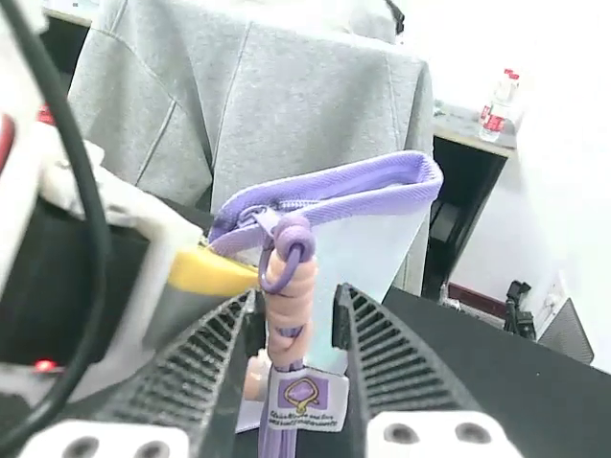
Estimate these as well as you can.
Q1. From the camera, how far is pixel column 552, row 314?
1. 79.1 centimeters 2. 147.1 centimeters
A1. 2. 147.1 centimeters

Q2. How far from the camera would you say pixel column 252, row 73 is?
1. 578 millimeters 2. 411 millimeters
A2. 1. 578 millimeters

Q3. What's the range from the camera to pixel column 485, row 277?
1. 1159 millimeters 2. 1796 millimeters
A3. 2. 1796 millimeters

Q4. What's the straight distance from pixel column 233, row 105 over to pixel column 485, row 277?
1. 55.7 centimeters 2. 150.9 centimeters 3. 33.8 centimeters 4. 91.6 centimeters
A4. 2. 150.9 centimeters

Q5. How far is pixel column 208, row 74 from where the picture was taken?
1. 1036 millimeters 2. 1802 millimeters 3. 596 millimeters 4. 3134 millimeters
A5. 3. 596 millimeters

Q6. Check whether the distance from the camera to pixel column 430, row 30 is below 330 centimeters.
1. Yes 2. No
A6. 1. Yes

